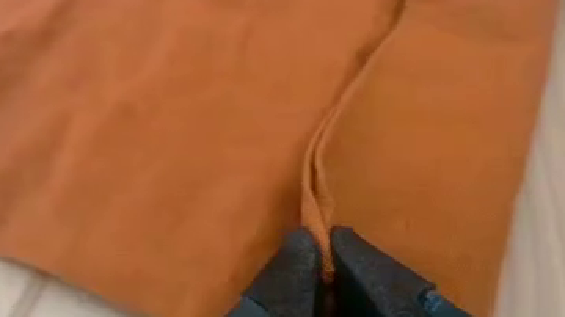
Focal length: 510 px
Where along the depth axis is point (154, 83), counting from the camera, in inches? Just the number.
6.5
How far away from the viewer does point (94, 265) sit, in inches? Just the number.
5.1
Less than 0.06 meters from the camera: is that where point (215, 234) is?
no
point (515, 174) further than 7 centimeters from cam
yes
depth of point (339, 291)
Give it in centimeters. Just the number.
8.5
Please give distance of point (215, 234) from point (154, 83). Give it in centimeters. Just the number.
5.9
